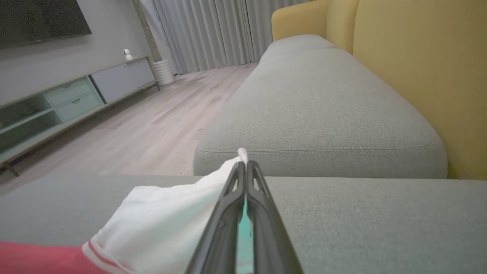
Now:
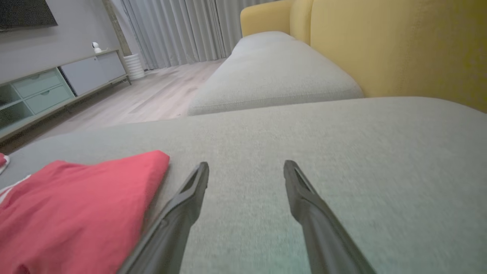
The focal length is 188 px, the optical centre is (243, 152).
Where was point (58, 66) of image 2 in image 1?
[89, 74]
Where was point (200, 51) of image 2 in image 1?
[228, 55]
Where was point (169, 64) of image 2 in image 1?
[197, 69]
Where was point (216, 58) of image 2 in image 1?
[244, 63]
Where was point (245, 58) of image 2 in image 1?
[273, 75]
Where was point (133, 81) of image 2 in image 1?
[162, 87]
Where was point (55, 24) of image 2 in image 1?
[89, 33]
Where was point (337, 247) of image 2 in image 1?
on the gripper
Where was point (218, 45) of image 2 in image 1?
[247, 49]
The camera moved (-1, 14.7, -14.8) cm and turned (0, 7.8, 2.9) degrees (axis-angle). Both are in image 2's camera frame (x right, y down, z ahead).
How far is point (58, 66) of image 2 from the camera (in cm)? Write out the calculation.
Match in image 1: (89, 74)
Lens distortion: too large to triangulate
Depth by eye: about 173.9 cm
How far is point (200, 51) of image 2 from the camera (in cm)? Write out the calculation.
Match in image 1: (228, 55)
Lens distortion: small
Corrected for the turn = (228, 55) rotated by (0, -7.8, -2.9) degrees = (197, 54)
Shift in x = 197 - 200 = -3 px, too small to triangulate
Depth by eye: about 337.4 cm
